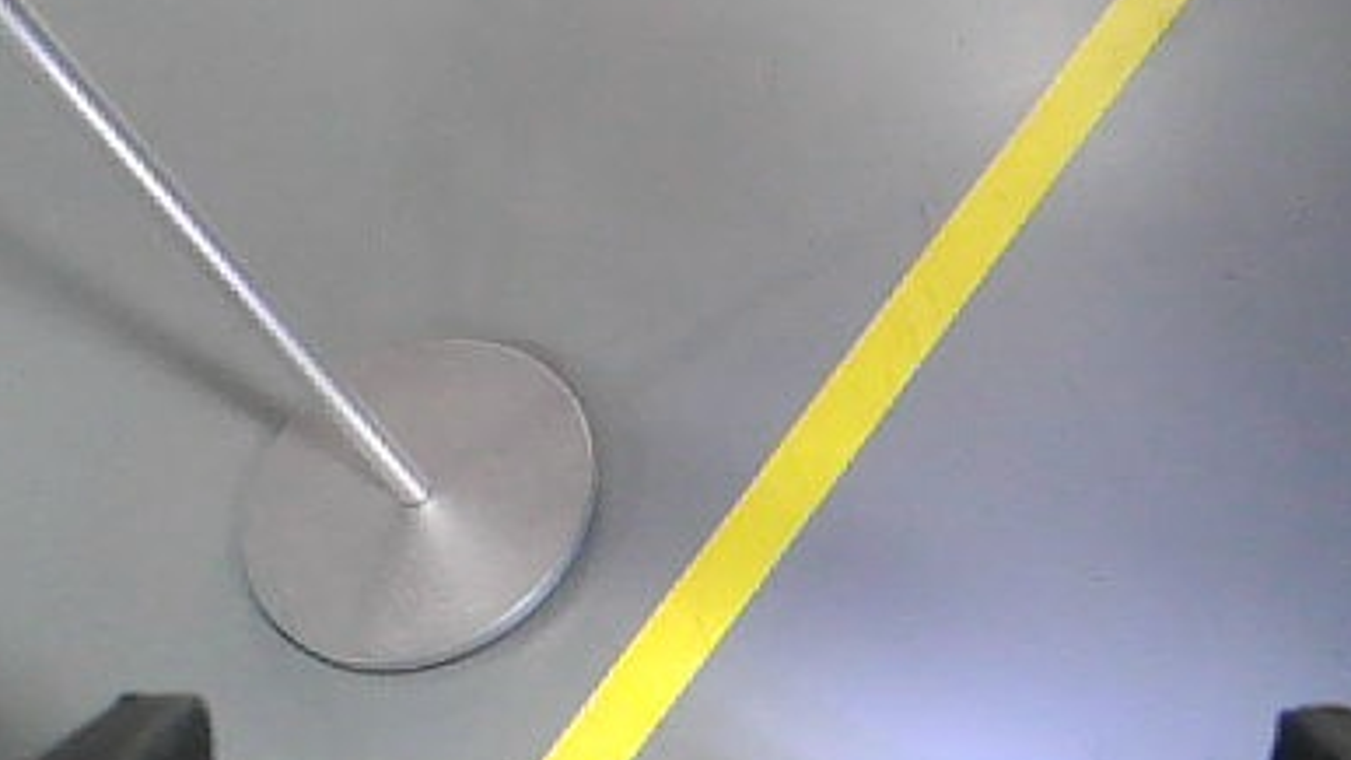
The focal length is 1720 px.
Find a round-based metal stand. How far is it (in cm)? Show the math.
Pixel: (369, 579)
Edge pixels: (287, 633), (558, 379)
Span in the image = √((558 − 287)² + (633 − 379)²) = 371 px
Real span ≈ 27.4 cm
Depth = focal length × real span / span in the image = 1720 × 27.4 / 371 = 127.0 cm
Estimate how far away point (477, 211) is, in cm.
149.5
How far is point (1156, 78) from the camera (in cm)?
138.1
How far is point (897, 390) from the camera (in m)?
1.284
